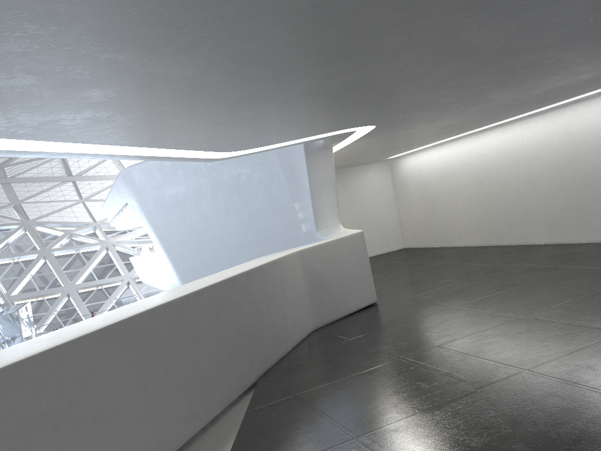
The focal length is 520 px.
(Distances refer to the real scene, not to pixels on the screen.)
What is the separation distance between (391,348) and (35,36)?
6.71 metres

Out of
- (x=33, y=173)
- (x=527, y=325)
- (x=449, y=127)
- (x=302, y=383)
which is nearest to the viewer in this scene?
(x=302, y=383)

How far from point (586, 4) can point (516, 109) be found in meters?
8.02

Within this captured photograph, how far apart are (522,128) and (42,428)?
49.2 ft

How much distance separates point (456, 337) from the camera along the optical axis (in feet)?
26.9

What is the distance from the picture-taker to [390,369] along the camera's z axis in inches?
288

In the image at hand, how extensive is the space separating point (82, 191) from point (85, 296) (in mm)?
10418

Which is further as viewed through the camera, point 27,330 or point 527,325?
point 27,330

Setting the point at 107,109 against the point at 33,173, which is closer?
the point at 107,109

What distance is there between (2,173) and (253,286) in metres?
47.4

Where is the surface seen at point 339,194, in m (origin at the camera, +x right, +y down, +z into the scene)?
(1.60, -1.29, 21.32)

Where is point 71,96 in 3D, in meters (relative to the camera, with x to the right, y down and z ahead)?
(-1.98, -1.12, 4.50)

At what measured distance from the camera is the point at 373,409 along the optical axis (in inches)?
239

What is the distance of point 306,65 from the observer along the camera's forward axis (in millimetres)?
5272

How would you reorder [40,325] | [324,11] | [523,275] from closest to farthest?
1. [324,11]
2. [523,275]
3. [40,325]

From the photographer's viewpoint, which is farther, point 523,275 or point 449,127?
point 449,127

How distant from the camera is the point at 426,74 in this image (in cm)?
706

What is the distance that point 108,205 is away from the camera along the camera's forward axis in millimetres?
33983

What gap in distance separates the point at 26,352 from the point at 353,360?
189 inches

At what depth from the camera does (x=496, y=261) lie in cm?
1440

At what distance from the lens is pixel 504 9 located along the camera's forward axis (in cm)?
498

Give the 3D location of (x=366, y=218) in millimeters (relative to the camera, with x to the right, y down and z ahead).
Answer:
(2761, -282, 21762)

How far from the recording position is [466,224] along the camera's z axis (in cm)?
1863
